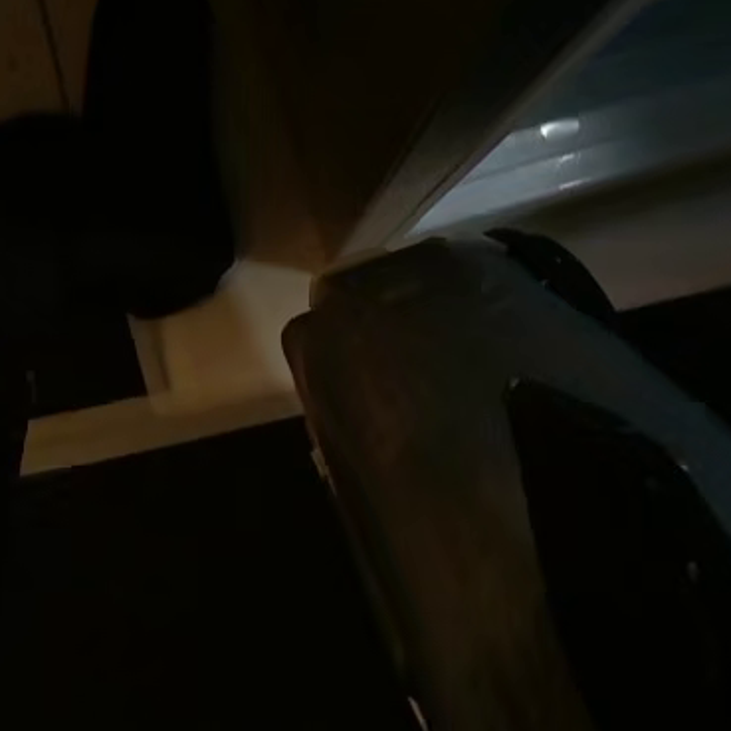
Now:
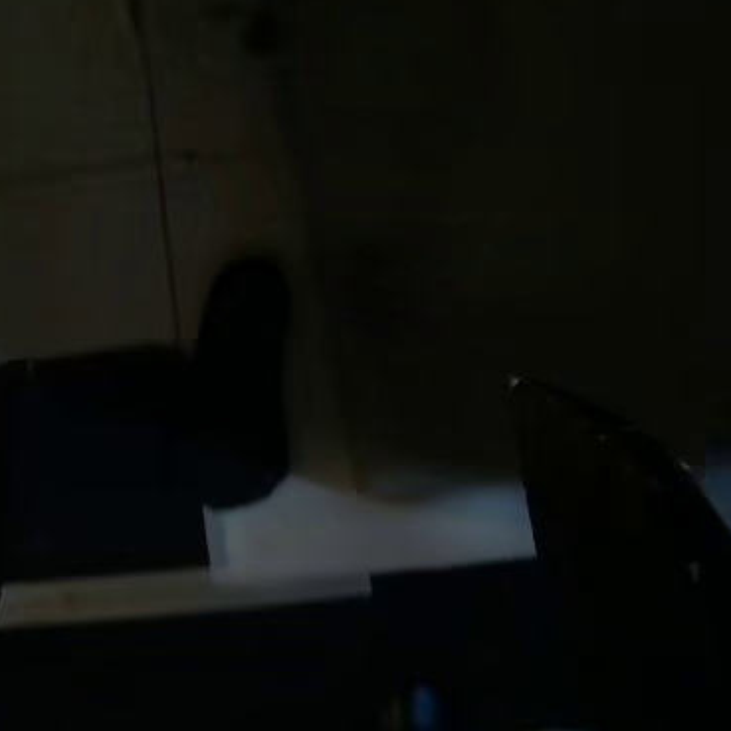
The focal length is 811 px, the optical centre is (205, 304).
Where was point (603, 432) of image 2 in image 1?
on the gripper
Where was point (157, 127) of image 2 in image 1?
out of view
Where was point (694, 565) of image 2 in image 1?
on the gripper
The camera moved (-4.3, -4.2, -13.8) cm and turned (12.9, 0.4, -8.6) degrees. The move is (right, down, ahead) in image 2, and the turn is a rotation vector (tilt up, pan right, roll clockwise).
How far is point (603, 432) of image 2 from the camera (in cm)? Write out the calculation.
Match in image 1: it moves with the camera, so can't triangulate
Depth by eye ≈ 8.6 cm
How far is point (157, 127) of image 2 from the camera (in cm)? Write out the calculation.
Match in image 1: out of view, so can't triangulate
Depth by eye ≈ 59.1 cm
